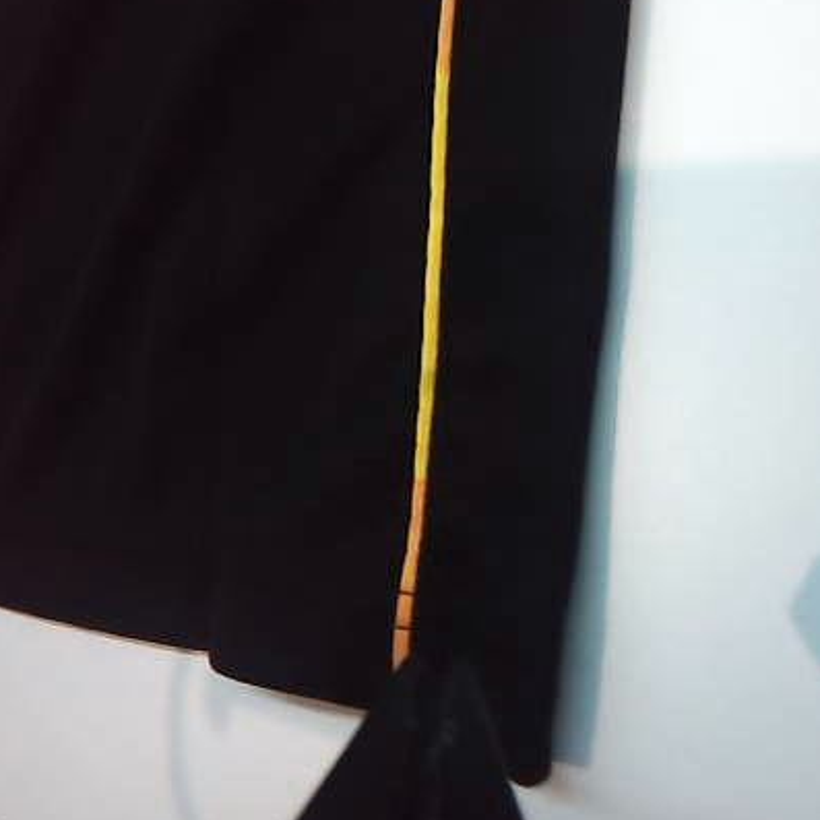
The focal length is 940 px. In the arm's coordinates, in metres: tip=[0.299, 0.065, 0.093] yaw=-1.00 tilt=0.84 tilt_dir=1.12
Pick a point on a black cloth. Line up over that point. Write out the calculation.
Black cloth: at (149, 54)
Going straight down, the gripper lands at: (685, 613)
Gap right in the image ~ -0.136 m
Gap up in the image ~ 0.121 m
Image right, in the arm's axes = (cos(yaw), sin(yaw)) = (cos(-1.00), sin(-1.00)) = (0.540, -0.841)
Image up, in the arm's axes = (-sin(yaw), cos(yaw)) = (0.841, 0.540)
Move = gap right * image right + gap up * image up = -0.136 * (0.540, -0.841) + 0.121 * (0.841, 0.540) = (0.028, 0.180) m
Goal = tip + move = (0.299, 0.065) + (0.028, 0.180) = (0.327, 0.245) m
Distance to move = sqrt(0.028**2 + 0.180**2) = 0.182 m
Already lined up (within 0.02 m)? 0.182 >= 0.02, so no
